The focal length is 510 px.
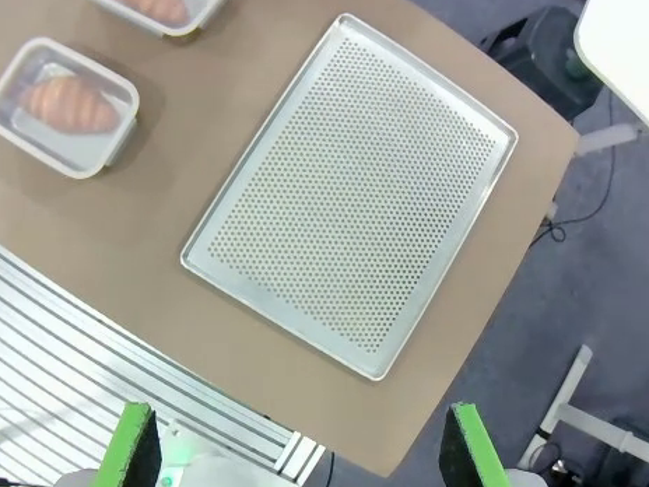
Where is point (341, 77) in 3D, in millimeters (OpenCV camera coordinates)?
(25, -223, 659)

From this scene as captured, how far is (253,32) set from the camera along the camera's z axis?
25.29 inches

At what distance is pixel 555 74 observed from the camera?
4.079ft

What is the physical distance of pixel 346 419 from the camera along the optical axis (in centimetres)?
64.9

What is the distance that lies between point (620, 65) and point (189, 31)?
706mm

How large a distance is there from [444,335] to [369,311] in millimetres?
112

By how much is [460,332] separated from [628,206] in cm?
153.3

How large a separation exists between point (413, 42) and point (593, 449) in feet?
5.891

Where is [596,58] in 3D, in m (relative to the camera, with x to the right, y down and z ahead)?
(0.464, -0.319, 0.739)

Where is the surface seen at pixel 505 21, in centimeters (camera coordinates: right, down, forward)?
(67.7, -82.8, 168.6)

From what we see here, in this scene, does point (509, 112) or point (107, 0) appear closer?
point (107, 0)

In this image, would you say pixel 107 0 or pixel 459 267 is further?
pixel 459 267

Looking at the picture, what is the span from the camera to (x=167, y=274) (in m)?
0.616

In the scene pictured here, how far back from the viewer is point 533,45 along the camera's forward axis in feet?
4.049

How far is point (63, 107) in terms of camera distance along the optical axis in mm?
561

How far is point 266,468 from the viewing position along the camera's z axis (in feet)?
2.502

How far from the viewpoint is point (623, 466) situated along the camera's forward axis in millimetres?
1750

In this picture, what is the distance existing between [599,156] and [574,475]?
122.1cm

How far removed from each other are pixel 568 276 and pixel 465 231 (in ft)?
4.155

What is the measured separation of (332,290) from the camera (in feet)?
2.128
